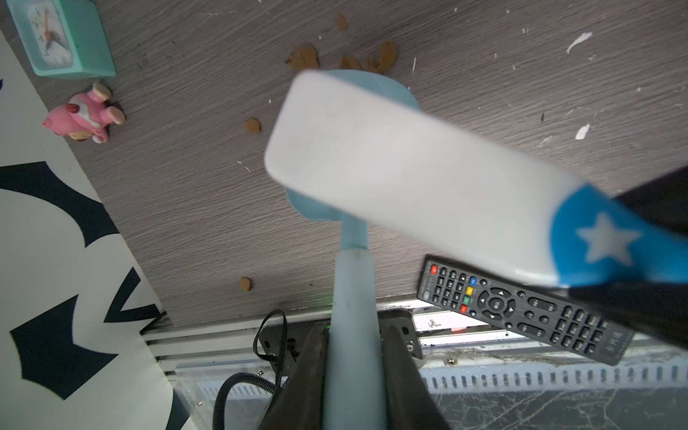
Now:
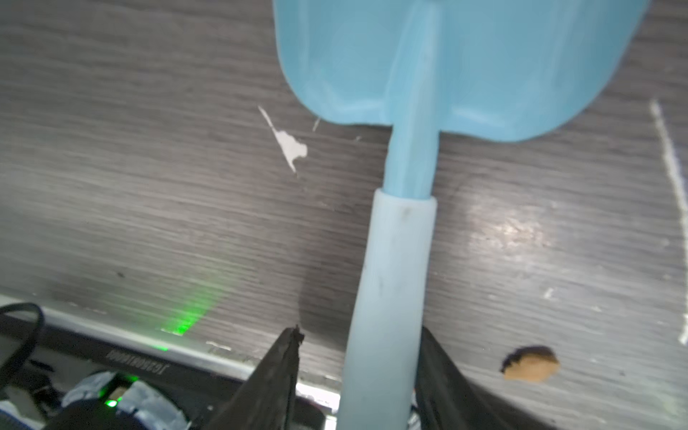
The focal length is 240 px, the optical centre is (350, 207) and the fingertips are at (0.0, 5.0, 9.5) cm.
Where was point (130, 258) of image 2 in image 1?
[314, 276]
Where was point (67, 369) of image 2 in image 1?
[299, 337]
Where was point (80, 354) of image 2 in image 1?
[303, 327]
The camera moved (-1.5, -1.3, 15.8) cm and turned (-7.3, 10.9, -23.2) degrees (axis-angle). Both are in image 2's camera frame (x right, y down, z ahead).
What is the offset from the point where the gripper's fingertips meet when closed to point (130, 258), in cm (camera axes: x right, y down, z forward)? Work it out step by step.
In image 1: (314, 276)
Lens distortion: small
With the camera's turn undone = (314, 276) rotated by (7.3, -10.9, 23.2) degrees = (249, 218)
Parallax in x = 249 - 130 = 119 px
Pixels from centre = 249 - 350 = -101 px
Depth = (focal length * move right - pixels from centre * move ahead) / parallax = (240 * (-1.5) - (-101) * 15.8) / 119 = (-360 - (-1595.8)) / 119 = 1235.8 / 119 = 10.4 cm
Right of the camera = (x - centre x) * depth / focal length = (130 - 350) * 10.4 / 240 = -9.5 cm
Down from the camera = (y - centre y) * depth / focal length = (258 - 207) * 10.4 / 240 = 2.2 cm
From the fingertips = (right, down, depth) - fingertips = (-9.5, 2.2, 10.4) - (0.0, 5.0, 9.5) = (-9.5, -2.8, 0.9) cm
Between the fingers? no
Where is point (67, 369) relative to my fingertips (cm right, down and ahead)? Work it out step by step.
In image 1: (299, 337)
Lens distortion: small
With the camera's turn undone = (299, 337) rotated by (7.3, -10.9, 23.2) degrees = (210, 269)
Parallax in x = 210 - 67 = 143 px
Pixels from centre = 210 - 350 = -140 px
Depth = (focal length * move right - pixels from centre * move ahead) / parallax = (240 * (-1.5) - (-140) * 15.8) / 143 = (-360 - (-2212)) / 143 = 1852 / 143 = 13.0 cm
Right of the camera ≈ -15.3 cm
Down from the camera ≈ 8.3 cm
From the fingertips = (right, down, depth) - fingertips = (-15.3, 8.3, 13.0) - (0.0, 5.0, 9.5) = (-15.3, 3.3, 3.5) cm
Between the fingers? no
